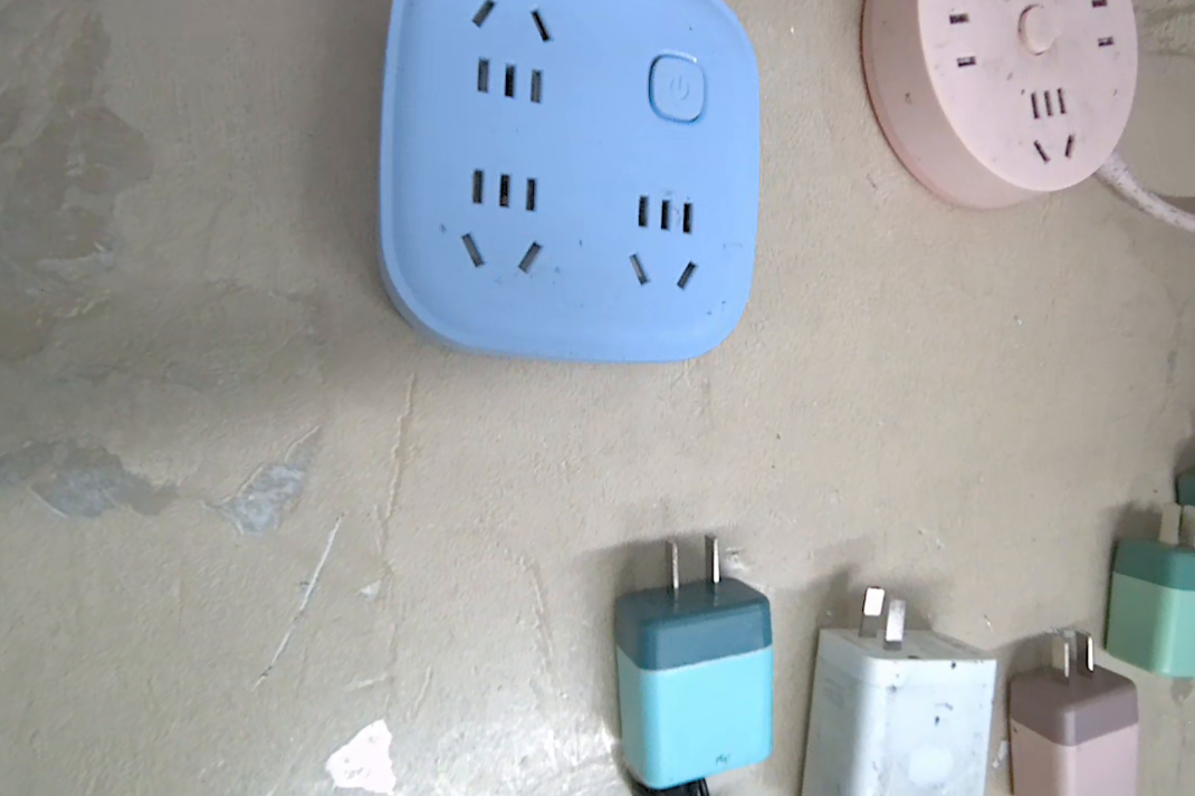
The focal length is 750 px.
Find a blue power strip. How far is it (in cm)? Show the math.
Pixel: (570, 142)
Opposite edges: (386, 43), (752, 52)
Size in the image = √((752 − 386)² + (52 − 43)²) = 366 px
True size ≈ 8.6 cm
Distance from the camera = focal length × true size / size in the image = 750 × 8.6 / 366 = 17.6 cm
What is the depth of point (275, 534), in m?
0.187
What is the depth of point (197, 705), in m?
0.183
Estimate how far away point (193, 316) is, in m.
0.176
